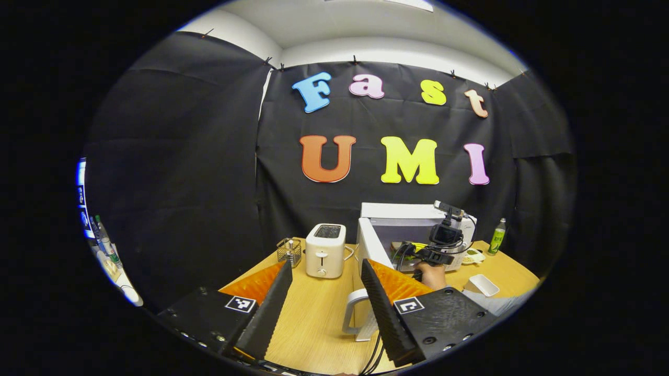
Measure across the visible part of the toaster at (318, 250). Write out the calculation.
Physical size ≈ 12.3 cm
Edge pixels: (304, 250), (344, 251)
Size in pixels = √((344 − 304)² + (251 − 250)²) = 40 px
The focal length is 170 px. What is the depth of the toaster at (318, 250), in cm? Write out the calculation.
Distance = focal length × physical size / size in pixels = 170 × 12.3 / 40 = 52.3 cm
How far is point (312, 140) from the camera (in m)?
0.906
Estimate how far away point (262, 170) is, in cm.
96.2
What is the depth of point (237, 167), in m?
0.824
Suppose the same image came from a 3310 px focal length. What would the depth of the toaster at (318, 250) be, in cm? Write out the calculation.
Distance = focal length × physical size / size in pixels = 3310 × 12.3 / 40 = 1017.8 cm
